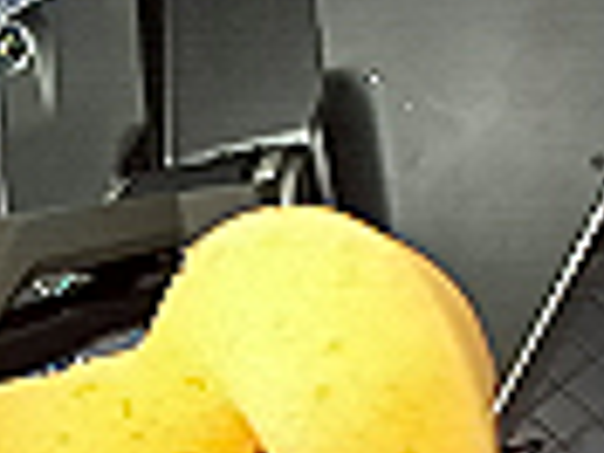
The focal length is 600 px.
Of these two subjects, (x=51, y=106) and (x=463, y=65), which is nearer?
(x=463, y=65)

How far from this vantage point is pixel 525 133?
1.447 ft

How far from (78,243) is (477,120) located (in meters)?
0.30

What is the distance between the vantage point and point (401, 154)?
0.47 m

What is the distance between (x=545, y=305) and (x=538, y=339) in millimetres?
25

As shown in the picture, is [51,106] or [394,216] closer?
[394,216]

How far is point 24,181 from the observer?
66.0 centimetres

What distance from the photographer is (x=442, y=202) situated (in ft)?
1.52

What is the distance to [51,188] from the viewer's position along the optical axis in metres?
0.64

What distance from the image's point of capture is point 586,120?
16.76 inches

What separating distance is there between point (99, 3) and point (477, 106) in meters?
0.40

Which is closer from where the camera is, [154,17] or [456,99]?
[456,99]

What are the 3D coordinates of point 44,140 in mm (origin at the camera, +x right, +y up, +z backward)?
(-290, 97, -644)

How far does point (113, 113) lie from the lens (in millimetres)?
599

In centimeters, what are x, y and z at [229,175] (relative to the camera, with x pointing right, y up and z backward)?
(-5.5, 3.9, -44.6)

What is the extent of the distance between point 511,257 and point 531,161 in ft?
0.23

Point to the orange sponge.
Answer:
(332, 339)

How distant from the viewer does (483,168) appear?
0.45 m
